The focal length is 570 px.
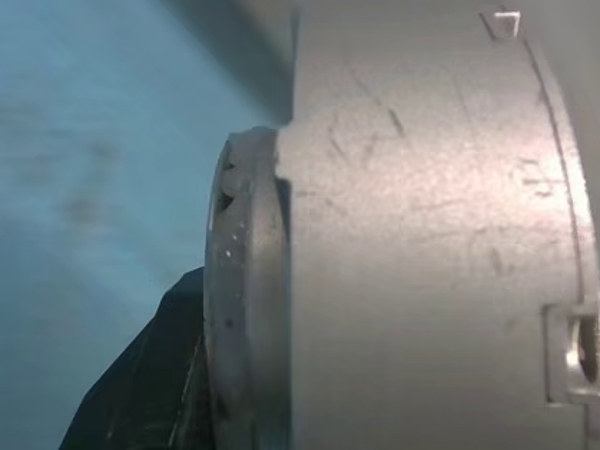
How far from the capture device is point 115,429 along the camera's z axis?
0.062 m

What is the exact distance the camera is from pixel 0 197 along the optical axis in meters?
0.193

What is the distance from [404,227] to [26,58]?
24.9 cm

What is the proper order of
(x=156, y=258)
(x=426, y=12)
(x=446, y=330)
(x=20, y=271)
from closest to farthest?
(x=446, y=330) → (x=426, y=12) → (x=20, y=271) → (x=156, y=258)

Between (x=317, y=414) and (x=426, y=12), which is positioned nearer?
(x=317, y=414)

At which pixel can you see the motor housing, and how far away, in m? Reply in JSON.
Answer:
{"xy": [426, 307], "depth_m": 0.058}

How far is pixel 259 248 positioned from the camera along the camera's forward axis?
0.067m

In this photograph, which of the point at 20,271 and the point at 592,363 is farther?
the point at 20,271

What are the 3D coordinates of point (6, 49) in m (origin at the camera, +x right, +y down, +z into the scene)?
(-0.129, -0.077, 0.247)

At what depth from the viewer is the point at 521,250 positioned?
0.060 m

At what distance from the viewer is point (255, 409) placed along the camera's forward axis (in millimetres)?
68

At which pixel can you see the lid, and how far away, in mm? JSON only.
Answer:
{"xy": [239, 321], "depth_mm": 67}

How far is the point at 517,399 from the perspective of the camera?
5.7 cm

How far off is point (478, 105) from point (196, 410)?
5.0 cm

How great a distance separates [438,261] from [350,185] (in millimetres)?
13

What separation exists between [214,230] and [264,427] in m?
0.025

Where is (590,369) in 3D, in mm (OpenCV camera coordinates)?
(32, 16, 61)

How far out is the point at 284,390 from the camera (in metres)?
0.066

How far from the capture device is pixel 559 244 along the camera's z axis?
61mm
